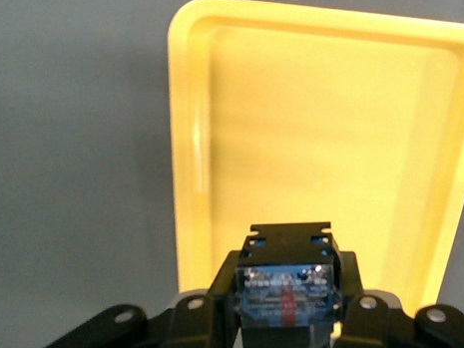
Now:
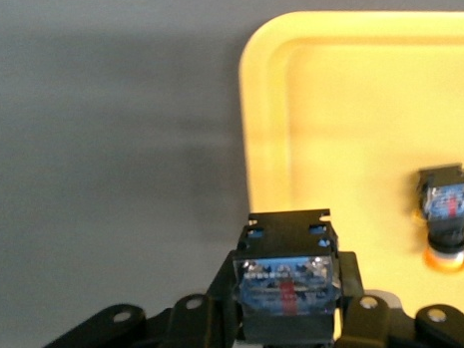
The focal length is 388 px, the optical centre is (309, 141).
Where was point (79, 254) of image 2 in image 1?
[41, 178]
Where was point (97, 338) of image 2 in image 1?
on the gripper
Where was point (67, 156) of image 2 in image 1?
[40, 93]
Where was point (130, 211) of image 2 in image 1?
[84, 146]
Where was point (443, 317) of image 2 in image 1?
on the gripper
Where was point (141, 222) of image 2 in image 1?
[92, 156]
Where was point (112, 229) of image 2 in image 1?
[69, 160]
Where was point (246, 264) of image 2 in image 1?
moved
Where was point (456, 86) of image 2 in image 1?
[340, 70]
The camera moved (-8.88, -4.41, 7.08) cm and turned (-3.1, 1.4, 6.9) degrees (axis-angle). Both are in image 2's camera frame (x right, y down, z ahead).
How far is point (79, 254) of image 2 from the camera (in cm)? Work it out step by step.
In image 1: (41, 178)
Lens distortion: small
Corrected for the turn = (41, 178) rotated by (3.1, -1.4, -6.9) degrees = (34, 190)
Disparity in y = 190 - 254 = -64 px
Pixels from centre = 190 - 141 = 49 px
Depth = (focal length * move down - pixels from centre * move ahead) / disparity = (388 * (-4.41) - 49 * 7.08) / (-64) = (-1711.08 - 346.92) / (-64) = -2058 / (-64) = 32.2 cm
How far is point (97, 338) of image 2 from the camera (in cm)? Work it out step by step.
In image 1: it moves with the camera, so can't triangulate
Estimated depth ≈ 10.0 cm
